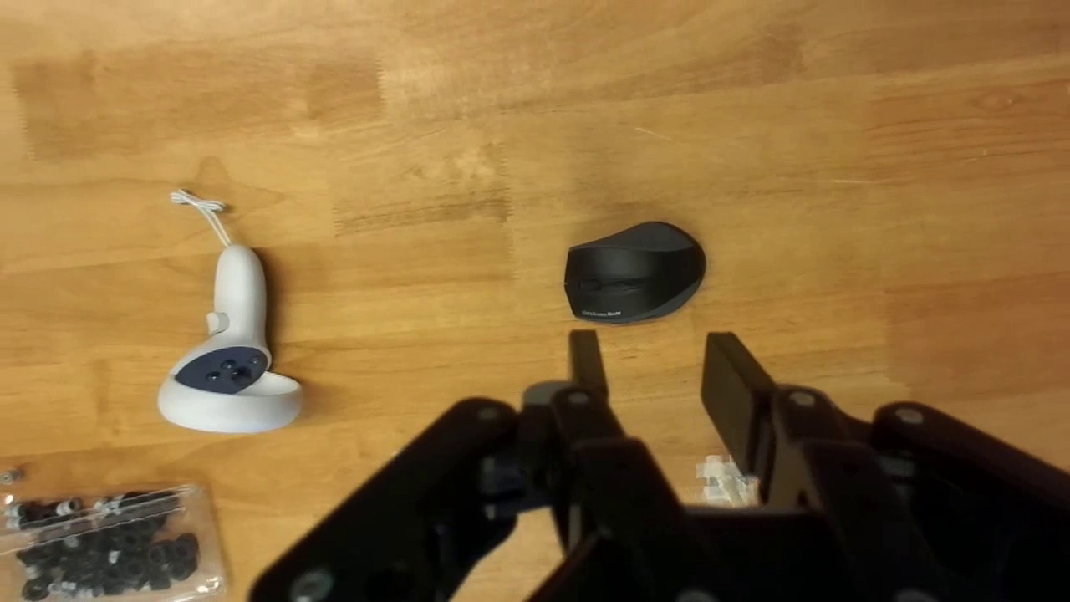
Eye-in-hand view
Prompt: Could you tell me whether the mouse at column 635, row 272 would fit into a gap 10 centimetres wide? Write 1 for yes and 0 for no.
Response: 1

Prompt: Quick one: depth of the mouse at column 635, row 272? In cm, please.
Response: 43.2

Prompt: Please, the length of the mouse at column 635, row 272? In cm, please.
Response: 10.4

